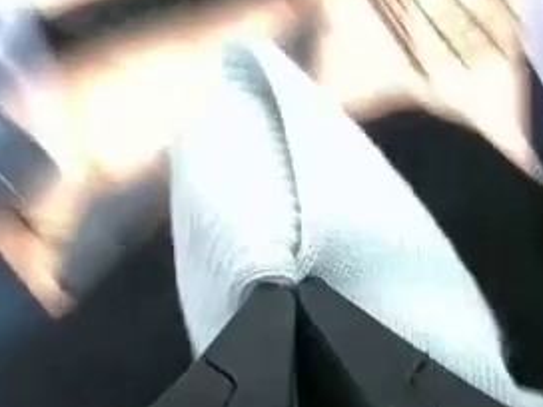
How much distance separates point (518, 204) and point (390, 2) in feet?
0.881

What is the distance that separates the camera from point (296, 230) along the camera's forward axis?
0.118 meters

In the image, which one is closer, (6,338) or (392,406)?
(392,406)

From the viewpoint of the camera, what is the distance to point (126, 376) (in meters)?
0.292

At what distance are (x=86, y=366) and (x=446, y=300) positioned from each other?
218 millimetres

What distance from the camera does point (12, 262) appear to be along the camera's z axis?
433 millimetres

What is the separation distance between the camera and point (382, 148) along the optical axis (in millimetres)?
353

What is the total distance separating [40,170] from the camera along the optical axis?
44.9cm

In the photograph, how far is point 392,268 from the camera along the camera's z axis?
0.407 ft

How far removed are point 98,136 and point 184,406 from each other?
461mm

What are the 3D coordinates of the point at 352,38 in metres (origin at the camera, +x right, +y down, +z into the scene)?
(0.063, -0.130, 0.512)

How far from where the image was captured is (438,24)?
500mm

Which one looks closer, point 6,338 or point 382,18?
point 6,338

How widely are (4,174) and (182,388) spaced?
413 mm

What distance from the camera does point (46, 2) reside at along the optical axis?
23.90 inches

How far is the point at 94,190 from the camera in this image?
44.7cm

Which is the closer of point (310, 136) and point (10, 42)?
point (310, 136)

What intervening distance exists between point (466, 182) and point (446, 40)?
0.195 meters

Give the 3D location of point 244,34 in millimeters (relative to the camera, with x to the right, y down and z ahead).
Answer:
(-24, -143, 544)

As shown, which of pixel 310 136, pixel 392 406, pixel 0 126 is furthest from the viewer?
pixel 0 126

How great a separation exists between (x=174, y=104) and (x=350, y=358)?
0.450 meters

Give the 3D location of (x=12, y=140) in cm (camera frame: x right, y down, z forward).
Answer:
(-17.3, -4.2, 41.7)

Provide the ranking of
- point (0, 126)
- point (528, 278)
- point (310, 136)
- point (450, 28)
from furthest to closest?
point (450, 28) > point (0, 126) > point (528, 278) > point (310, 136)
